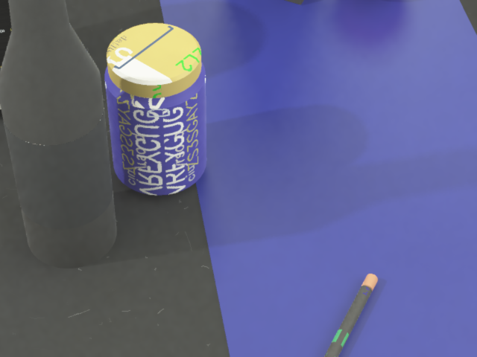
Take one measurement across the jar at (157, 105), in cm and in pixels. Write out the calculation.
Physical size ≈ 11.8 cm
Edges: (150, 23), (165, 194)
Size in the image = √((165 − 150)² + (194 − 23)²) = 172 px
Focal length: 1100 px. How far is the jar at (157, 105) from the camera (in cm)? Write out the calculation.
Distance = focal length × physical size / size in the image = 1100 × 11.8 / 172 = 75.5 cm
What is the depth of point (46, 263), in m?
0.72
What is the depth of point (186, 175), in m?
0.75
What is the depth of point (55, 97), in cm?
61.7
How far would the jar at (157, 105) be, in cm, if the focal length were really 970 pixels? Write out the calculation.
Distance = focal length × physical size / size in the image = 970 × 11.8 / 172 = 66.5 cm
